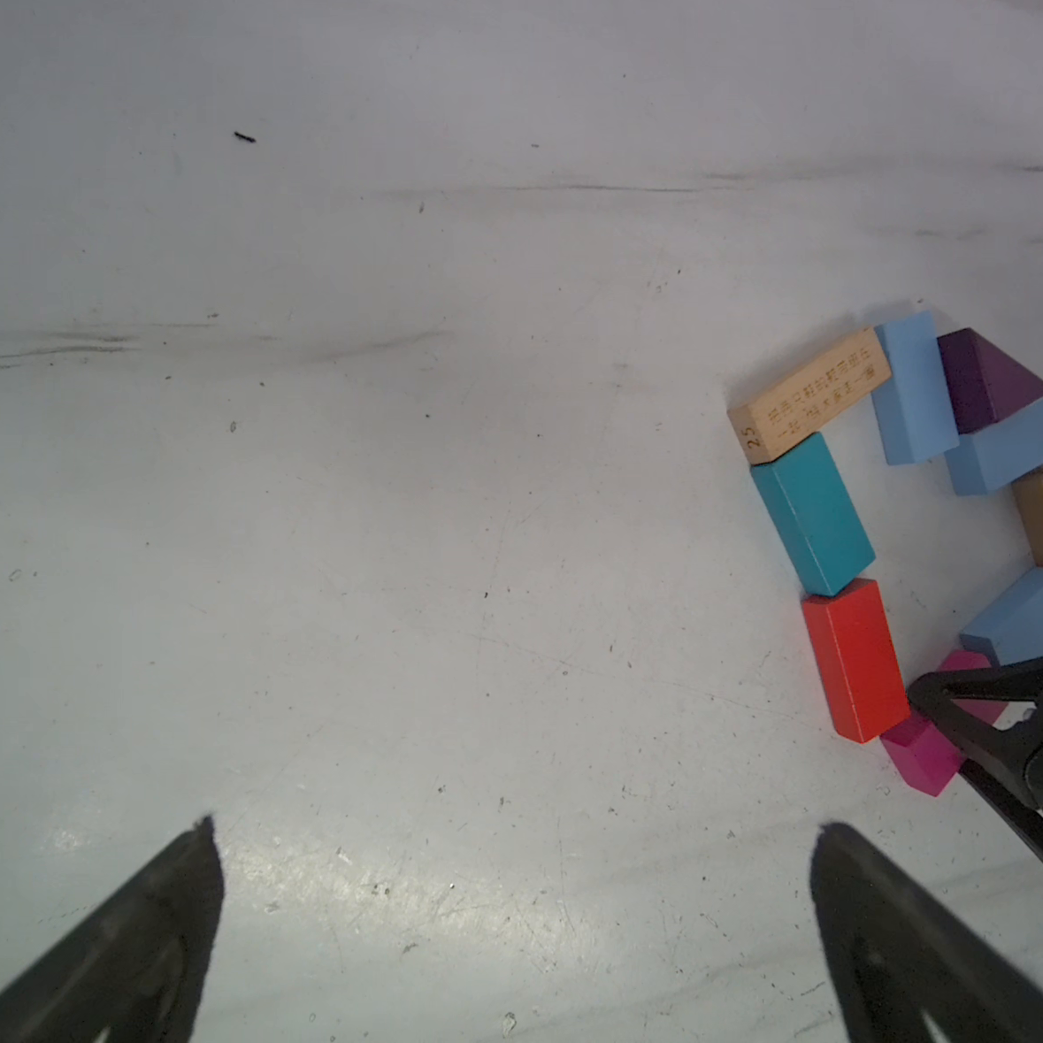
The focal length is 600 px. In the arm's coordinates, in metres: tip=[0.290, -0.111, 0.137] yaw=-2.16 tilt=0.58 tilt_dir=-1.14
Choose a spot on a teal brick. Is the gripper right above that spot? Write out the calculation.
Teal brick: pixel (799, 484)
Going straight down, the gripper lands at: (377, 669)
Error right in the image ~ 0.169 m
Error up in the image ~ 0.062 m
Image right, in the arm's axes = (cos(yaw), sin(yaw)) = (cos(-2.16), sin(-2.16)) = (-0.556, -0.831)
Image up, in the arm's axes = (-sin(yaw), cos(yaw)) = (0.831, -0.556)
Move = error right * image right + error up * image up = 0.169 * (-0.556, -0.831) + 0.062 * (0.831, -0.556) = (-0.042, -0.175) m
Goal = tip + move = (0.290, -0.111) + (-0.042, -0.175) = (0.248, -0.286) m
Distance to move = sqrt((-0.042)**2 + (-0.175)**2) = 0.180 m
Lined up (within 0.02 m)? 0.180 >= 0.02, so no
